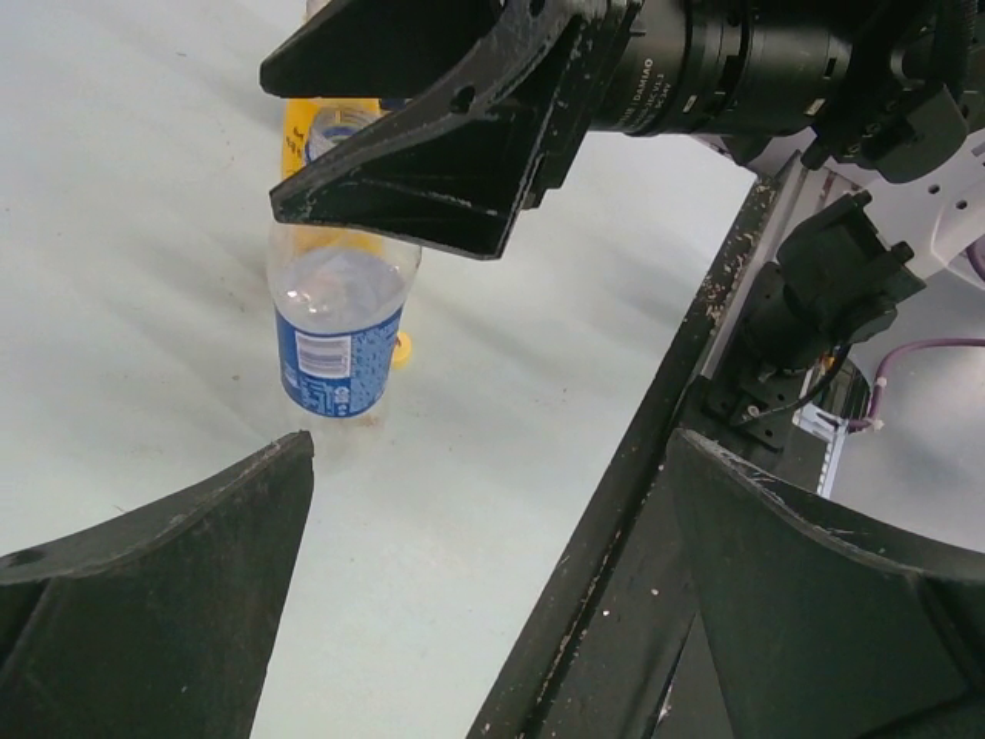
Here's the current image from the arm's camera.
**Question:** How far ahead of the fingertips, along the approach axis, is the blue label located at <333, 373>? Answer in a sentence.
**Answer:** The approach depth from the fingertips to the blue label located at <333, 373> is about 106 mm.

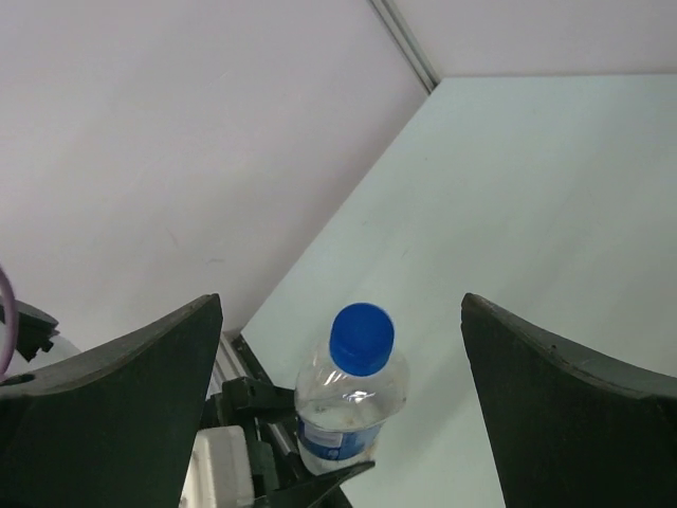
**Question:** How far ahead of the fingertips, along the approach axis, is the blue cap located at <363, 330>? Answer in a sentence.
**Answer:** The approach depth from the fingertips to the blue cap located at <363, 330> is about 15 mm.

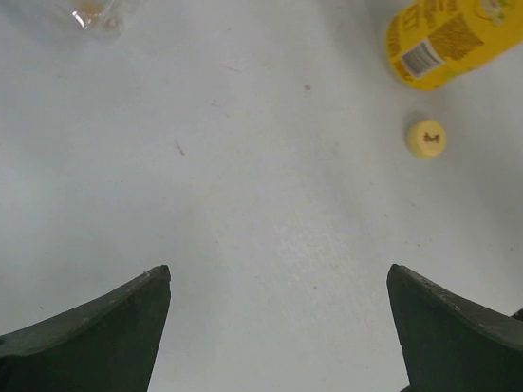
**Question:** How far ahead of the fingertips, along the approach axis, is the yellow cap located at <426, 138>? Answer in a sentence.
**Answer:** The approach depth from the fingertips to the yellow cap located at <426, 138> is about 166 mm.

